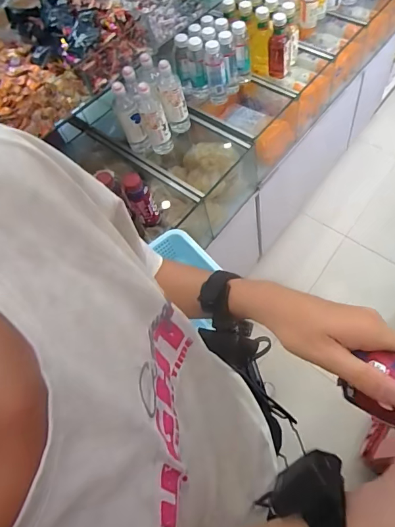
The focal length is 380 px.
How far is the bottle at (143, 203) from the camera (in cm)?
94.4
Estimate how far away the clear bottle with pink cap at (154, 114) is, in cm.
107.5
